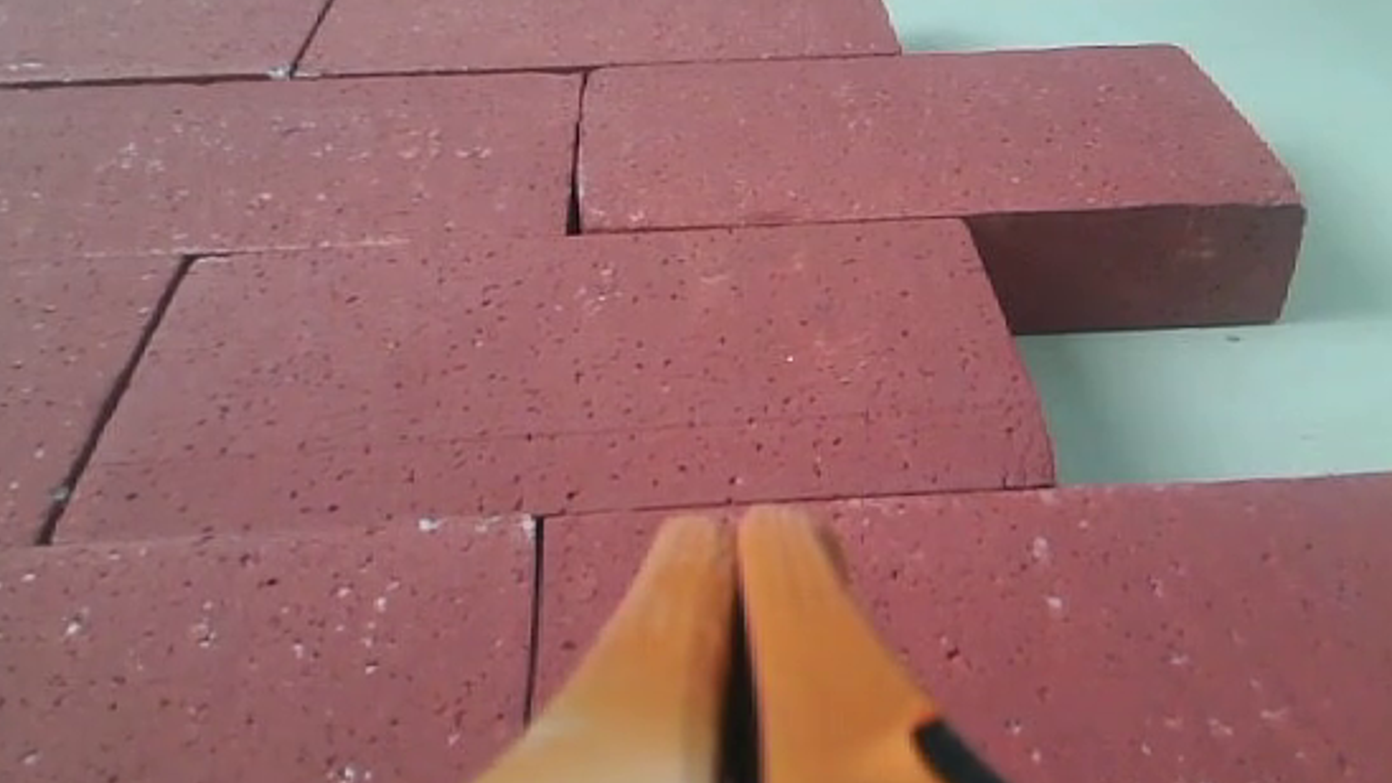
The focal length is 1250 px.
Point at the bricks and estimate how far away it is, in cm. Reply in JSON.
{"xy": [552, 364], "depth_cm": 33.6}
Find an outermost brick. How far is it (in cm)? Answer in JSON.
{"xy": [943, 148], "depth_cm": 42.7}
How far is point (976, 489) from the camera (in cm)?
29.6
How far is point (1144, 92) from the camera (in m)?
0.458
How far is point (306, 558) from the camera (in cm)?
28.0
